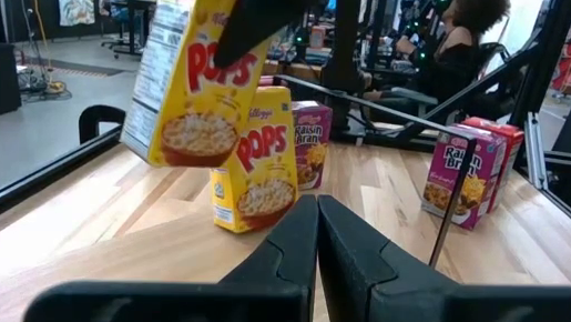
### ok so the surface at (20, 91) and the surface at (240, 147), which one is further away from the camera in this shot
Of the pair the surface at (20, 91) and the surface at (240, 147), the one farther out is the surface at (20, 91).

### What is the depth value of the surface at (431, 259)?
From where the picture was taken, the surface at (431, 259) is about 0.40 m away.

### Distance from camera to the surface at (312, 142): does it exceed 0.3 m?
Yes.

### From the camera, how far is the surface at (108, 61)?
The distance between the camera and the surface at (108, 61) comes out to 5.31 m.

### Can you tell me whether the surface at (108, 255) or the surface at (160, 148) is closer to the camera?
Of the surface at (108, 255) and the surface at (160, 148), the lower depth value goes to the surface at (160, 148).

